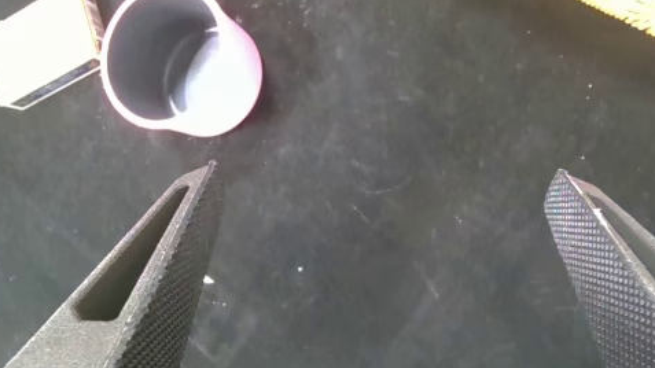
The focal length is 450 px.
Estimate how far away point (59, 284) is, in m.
0.345
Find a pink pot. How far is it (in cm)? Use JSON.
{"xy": [183, 63], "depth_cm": 31.9}
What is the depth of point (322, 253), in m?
0.290
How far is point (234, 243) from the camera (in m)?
0.307
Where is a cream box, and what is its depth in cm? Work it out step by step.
Location: (41, 43)
Opposite edges: (24, 8), (65, 86)
Span in pixels = sqrt((65 - 24)**2 + (86 - 8)**2) = 88 px
True span ~ 6.6 cm
Distance = focal length * true span / span in pixels = 450 * 6.6 / 88 = 33.8 cm
